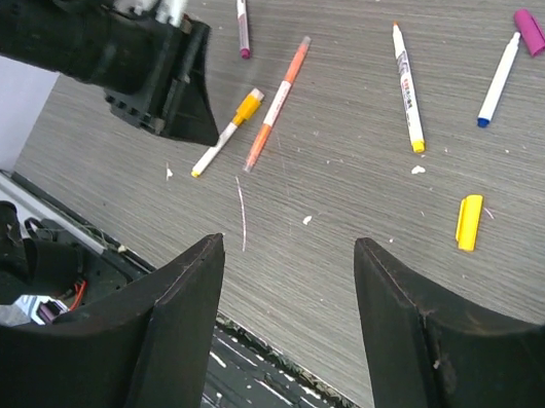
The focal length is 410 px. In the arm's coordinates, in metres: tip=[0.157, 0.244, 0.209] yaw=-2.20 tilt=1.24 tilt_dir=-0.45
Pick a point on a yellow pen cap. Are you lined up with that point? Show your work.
Yellow pen cap: at (471, 205)
Going straight down, the gripper lands at: (407, 291)
Gap right in the image ~ 0.055 m
Gap up in the image ~ 0.060 m
Image right, in the arm's axes = (cos(yaw), sin(yaw)) = (cos(-2.20), sin(-2.20)) = (-0.589, -0.808)
Image up, in the arm's axes = (-sin(yaw), cos(yaw)) = (0.808, -0.589)
Move = gap right * image right + gap up * image up = 0.055 * (-0.589, -0.808) + 0.060 * (0.808, -0.589) = (0.016, -0.080) m
Goal = tip + move = (0.157, 0.244) + (0.016, -0.080) = (0.173, 0.164) m
Distance to move = sqrt(0.016**2 + (-0.080)**2) = 0.082 m
Lined up (within 0.02 m)? 0.082 >= 0.02, so no
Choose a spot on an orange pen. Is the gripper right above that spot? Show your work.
Orange pen: at (277, 104)
Going straight down, the gripper lands at: (407, 291)
Gap right in the image ~ -0.112 m
Gap up in the image ~ 0.191 m
Image right, in the arm's axes = (cos(yaw), sin(yaw)) = (cos(-2.20), sin(-2.20)) = (-0.589, -0.808)
Image up, in the arm's axes = (-sin(yaw), cos(yaw)) = (0.808, -0.589)
Move = gap right * image right + gap up * image up = -0.112 * (-0.589, -0.808) + 0.191 * (0.808, -0.589) = (0.220, -0.022) m
Goal = tip + move = (0.157, 0.244) + (0.220, -0.022) = (0.377, 0.222) m
Distance to move = sqrt(0.220**2 + (-0.022)**2) = 0.221 m
Lined up (within 0.02 m)? 0.221 >= 0.02, so no
